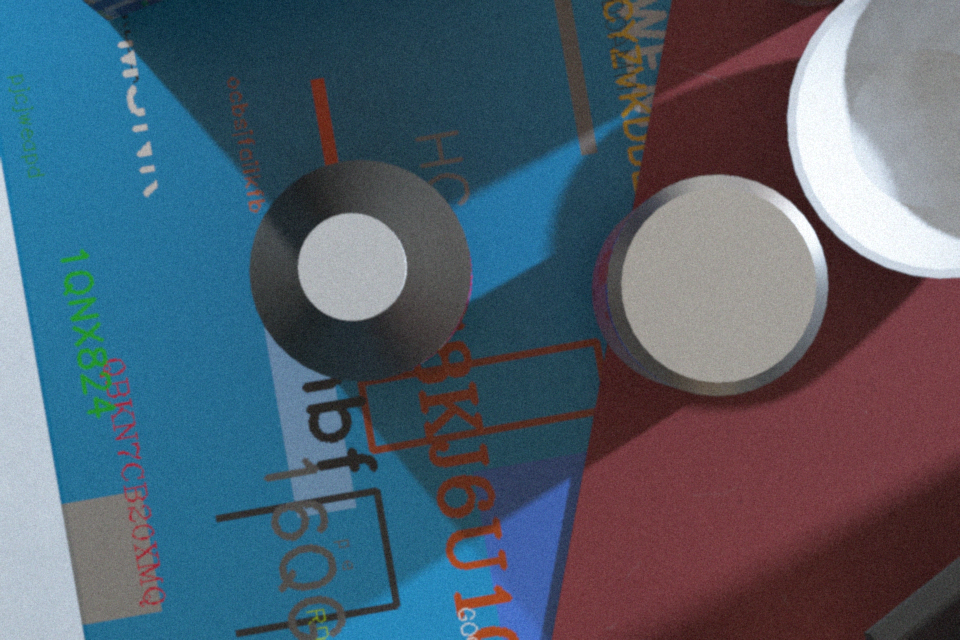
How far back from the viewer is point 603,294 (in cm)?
85.3

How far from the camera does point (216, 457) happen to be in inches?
37.22

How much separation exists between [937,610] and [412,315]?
0.571ft

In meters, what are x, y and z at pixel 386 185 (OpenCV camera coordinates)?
(-0.027, -0.040, 0.812)

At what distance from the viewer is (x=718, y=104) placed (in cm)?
94.3

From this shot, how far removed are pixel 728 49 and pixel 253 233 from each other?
17.4 cm

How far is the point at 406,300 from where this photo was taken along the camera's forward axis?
31.35 inches

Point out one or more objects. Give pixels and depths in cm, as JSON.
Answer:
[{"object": "can", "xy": [711, 286], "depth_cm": 82.1}]

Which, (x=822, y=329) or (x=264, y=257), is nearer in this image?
(x=264, y=257)

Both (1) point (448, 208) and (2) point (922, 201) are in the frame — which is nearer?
(1) point (448, 208)

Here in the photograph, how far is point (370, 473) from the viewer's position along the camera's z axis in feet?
3.10

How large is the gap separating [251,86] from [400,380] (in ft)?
0.37

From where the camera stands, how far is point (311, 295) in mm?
771

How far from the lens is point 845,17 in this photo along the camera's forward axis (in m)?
0.91

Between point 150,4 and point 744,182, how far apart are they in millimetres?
235

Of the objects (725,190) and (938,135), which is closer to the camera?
(725,190)

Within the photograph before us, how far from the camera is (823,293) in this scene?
824 mm

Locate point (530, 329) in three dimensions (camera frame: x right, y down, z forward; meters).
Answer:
(0.017, 0.003, 0.945)
